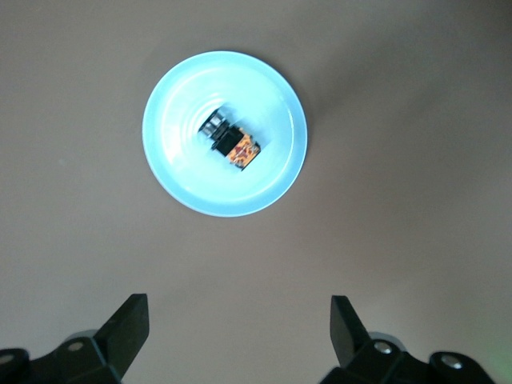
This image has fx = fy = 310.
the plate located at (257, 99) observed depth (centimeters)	34.3
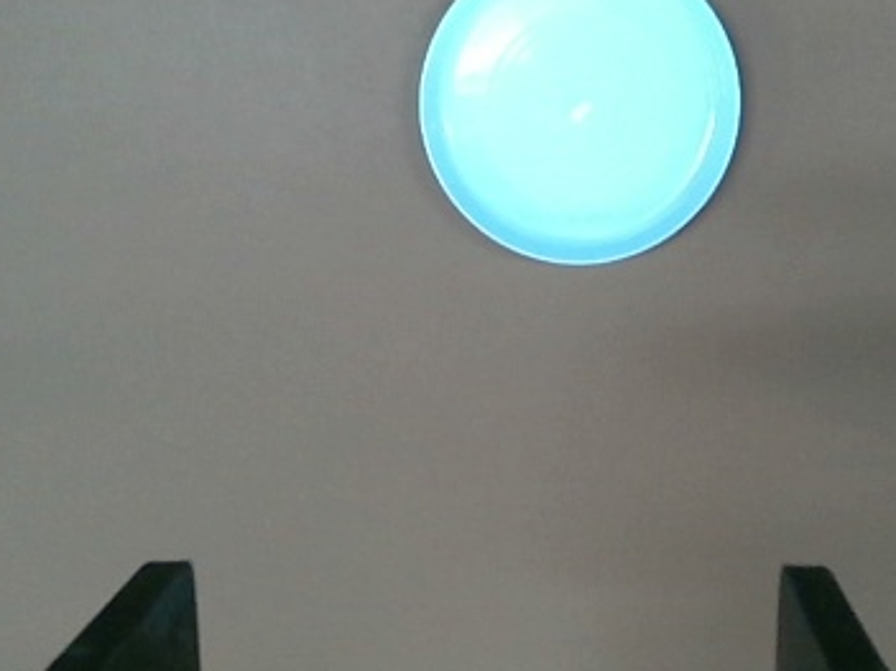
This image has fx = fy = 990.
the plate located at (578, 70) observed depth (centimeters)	58.0
